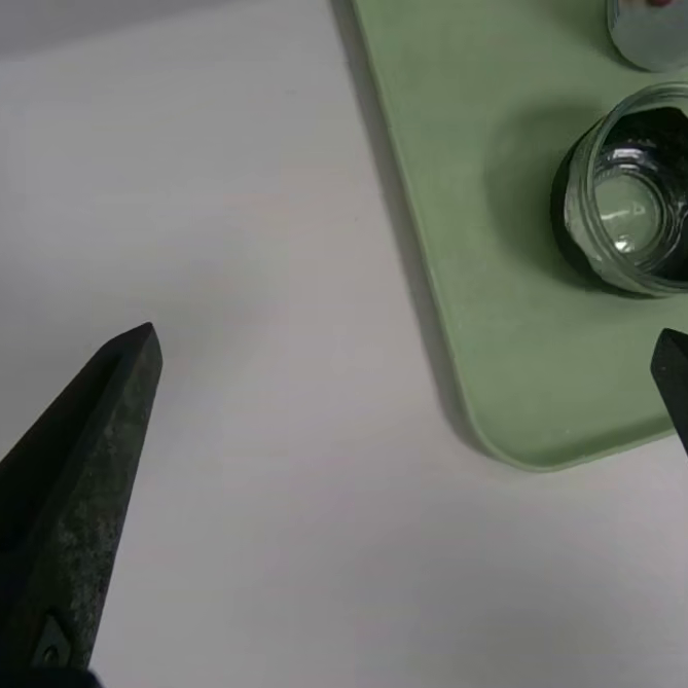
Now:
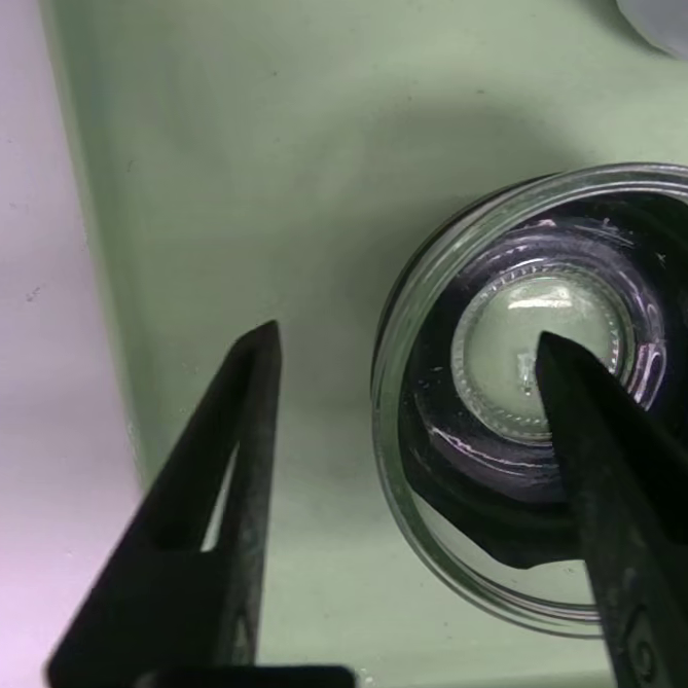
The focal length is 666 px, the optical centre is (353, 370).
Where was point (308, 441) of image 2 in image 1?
[509, 283]
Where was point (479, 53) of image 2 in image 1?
[555, 78]
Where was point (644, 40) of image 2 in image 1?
[626, 60]
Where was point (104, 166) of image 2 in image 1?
[386, 155]
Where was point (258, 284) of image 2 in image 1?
[471, 202]
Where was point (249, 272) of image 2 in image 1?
[465, 196]
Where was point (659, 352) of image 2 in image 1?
[676, 196]
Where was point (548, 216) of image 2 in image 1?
[608, 140]
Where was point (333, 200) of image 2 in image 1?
[501, 154]
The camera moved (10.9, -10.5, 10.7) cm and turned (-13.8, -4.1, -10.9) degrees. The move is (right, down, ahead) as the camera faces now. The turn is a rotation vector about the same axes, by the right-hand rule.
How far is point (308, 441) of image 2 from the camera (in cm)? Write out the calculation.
Same point in image 1: (509, 283)
Lens distortion: small
Corrected for the turn = (509, 283) rotated by (13.8, 4.1, 10.9) degrees = (602, 148)
Parallax in x = 602 - 308 = 294 px
Pixels from centre = 602 - 353 = 249 px
Depth = (focal length · move right - pixels from centre · move ahead) / parallax = (666 · 10.9 - 249 · 10.7) / 294 = (7259.4 - 2664.3) / 294 = 4595.1 / 294 = 15.6 cm
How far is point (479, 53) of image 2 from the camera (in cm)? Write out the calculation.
Same point in image 1: (555, 78)
Lens distortion: small
Corrected for the turn = (555, 78) rotated by (13.8, 4.1, 10.9) degrees = (721, -93)
Parallax in x = 721 - 479 = 242 px
Pixels from centre = 721 - 353 = 368 px
Depth = (focal length · move right - pixels from centre · move ahead) / parallax = (666 · 10.9 - 368 · 10.7) / 242 = (7259.4 - 3937.6) / 242 = 3321.8 / 242 = 13.7 cm
